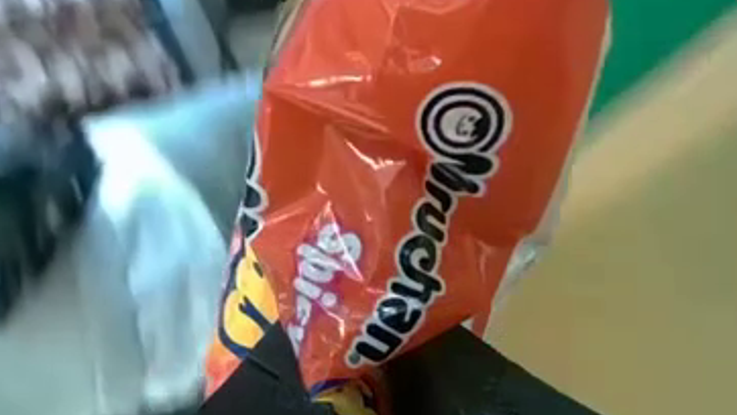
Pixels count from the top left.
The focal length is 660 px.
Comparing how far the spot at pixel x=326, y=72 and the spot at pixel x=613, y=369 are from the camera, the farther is the spot at pixel x=613, y=369.
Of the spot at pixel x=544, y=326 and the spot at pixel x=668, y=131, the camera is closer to the spot at pixel x=668, y=131.
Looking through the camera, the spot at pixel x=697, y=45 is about 213mm away.
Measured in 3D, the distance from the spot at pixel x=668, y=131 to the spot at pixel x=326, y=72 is 184mm.
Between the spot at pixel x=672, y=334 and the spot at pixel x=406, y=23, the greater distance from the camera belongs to the spot at pixel x=672, y=334.
